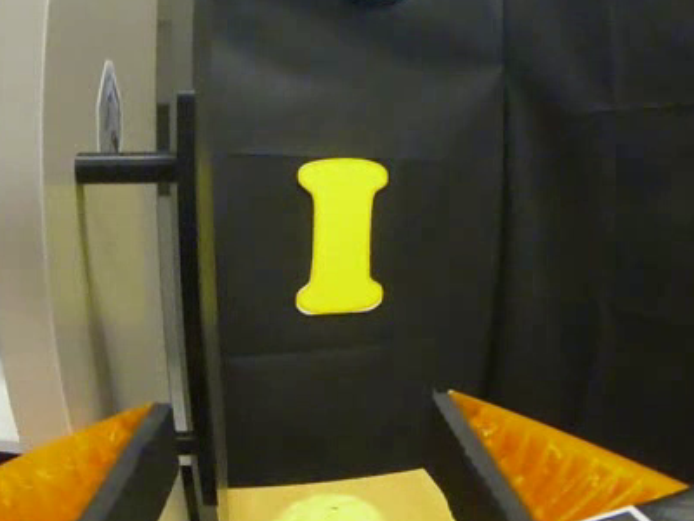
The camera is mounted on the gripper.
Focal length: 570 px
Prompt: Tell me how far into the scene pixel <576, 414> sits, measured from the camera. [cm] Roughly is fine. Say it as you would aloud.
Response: ninety-four centimetres

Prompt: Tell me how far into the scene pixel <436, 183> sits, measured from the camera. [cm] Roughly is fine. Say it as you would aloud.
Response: one hundred seven centimetres

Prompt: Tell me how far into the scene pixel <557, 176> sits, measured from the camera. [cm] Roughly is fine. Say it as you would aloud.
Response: ninety-eight centimetres

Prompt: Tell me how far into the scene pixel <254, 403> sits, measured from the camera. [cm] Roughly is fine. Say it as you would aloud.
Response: one hundred seven centimetres

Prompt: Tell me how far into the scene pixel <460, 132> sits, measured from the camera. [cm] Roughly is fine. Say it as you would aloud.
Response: one hundred seven centimetres

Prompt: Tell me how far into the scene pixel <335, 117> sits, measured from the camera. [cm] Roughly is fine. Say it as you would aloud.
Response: one hundred centimetres

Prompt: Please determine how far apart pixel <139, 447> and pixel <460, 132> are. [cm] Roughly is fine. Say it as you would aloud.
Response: one hundred four centimetres

